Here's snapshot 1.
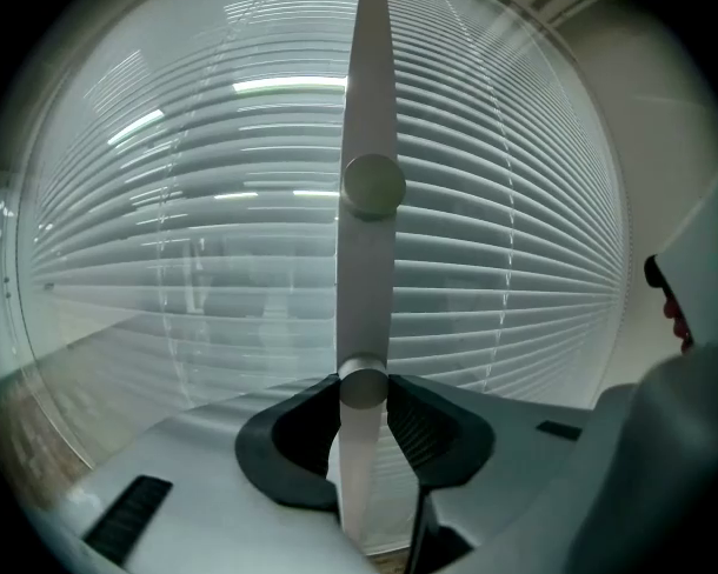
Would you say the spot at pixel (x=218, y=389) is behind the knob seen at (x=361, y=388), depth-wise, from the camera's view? yes
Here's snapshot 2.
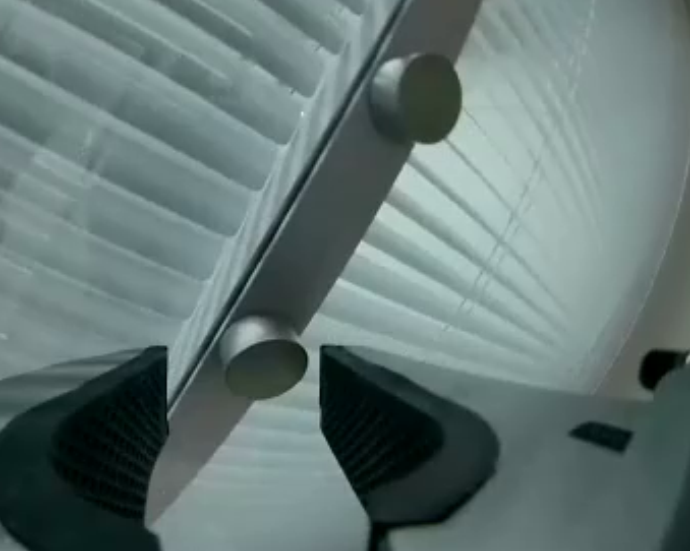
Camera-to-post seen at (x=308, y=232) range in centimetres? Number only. 10.5
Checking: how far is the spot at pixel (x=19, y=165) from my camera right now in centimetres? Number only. 6.5
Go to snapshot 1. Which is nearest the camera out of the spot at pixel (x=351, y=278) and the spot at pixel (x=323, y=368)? spot at pixel (x=351, y=278)
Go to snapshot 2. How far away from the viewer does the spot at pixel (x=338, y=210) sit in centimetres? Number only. 10.7
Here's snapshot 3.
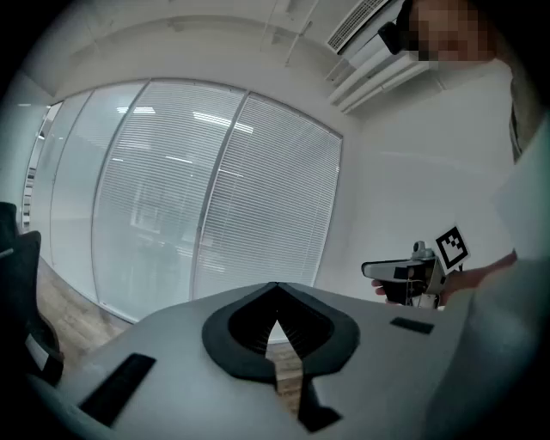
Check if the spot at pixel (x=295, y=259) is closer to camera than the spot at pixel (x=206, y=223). no
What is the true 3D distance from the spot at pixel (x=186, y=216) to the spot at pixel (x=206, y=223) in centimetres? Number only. 15.8
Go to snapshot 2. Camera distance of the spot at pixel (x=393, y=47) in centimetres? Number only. 9.0
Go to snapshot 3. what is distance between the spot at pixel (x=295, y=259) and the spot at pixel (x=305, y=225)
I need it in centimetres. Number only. 32.8
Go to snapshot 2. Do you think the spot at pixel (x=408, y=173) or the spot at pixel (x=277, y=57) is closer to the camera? spot at pixel (x=277, y=57)
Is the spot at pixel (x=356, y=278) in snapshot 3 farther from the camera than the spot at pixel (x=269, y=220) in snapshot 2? yes
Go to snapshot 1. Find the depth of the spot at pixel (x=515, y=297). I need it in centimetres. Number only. 17.2
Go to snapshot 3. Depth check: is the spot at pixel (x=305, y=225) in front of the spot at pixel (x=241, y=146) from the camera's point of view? no
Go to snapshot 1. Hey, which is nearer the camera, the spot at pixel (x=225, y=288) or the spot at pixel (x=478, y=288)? spot at pixel (x=225, y=288)
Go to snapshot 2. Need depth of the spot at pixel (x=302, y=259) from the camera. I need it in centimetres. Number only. 10.8
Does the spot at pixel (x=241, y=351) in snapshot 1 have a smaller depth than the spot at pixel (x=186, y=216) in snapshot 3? yes
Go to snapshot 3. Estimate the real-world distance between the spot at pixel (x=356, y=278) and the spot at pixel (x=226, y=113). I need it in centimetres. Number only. 187.4
